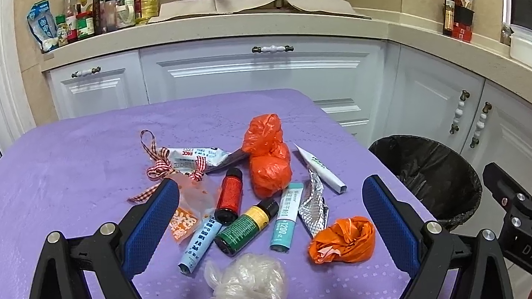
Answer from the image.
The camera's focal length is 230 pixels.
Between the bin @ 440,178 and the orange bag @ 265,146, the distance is 0.456 meters.
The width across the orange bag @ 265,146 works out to 0.044 meters.
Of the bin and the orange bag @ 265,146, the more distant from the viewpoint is the bin.
